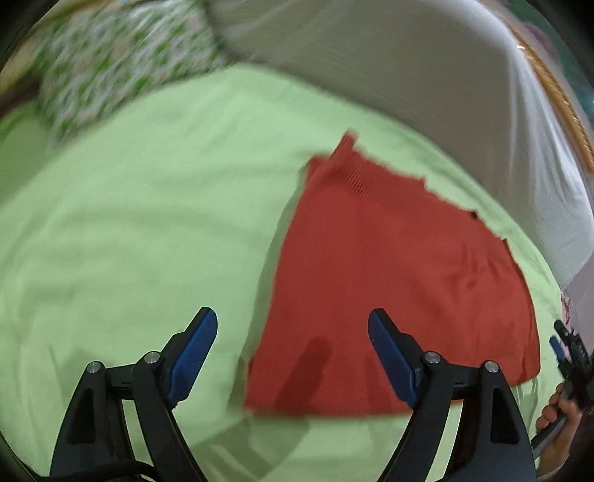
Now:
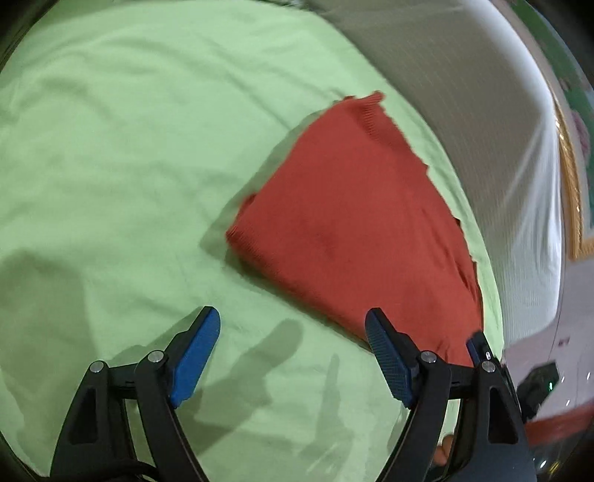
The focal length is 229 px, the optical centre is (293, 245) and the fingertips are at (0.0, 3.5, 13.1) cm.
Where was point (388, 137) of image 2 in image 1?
[378, 186]
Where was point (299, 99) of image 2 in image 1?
[264, 196]
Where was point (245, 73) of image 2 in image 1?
[196, 197]
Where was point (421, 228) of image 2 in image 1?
[434, 249]
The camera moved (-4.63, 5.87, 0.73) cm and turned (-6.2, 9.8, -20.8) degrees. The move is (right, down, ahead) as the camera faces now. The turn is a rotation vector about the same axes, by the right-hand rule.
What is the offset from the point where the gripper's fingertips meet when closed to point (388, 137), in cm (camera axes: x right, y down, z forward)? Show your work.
Same point in image 1: (378, 186)
Lens distortion: too large to triangulate
Depth ~ 22.4 cm
Right of the camera ~ 10.9 cm
Down from the camera ~ -12.3 cm
Offset = (right, down, depth) - fingertips = (10.9, -12.3, 22.4) - (0.0, 3.5, 13.1) = (10.9, -15.8, 9.3) cm
Between the fingers? no
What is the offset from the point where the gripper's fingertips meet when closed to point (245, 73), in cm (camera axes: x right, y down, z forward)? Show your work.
Same point in image 1: (196, 197)
Lens distortion: too large to triangulate
Depth ~ 15.8 cm
Right of the camera ~ -4.3 cm
Down from the camera ~ -15.3 cm
Offset = (right, down, depth) - fingertips = (-4.3, -15.3, 15.8) - (0.0, 3.5, 13.1) = (-4.3, -18.8, 2.7) cm
Between the fingers? no
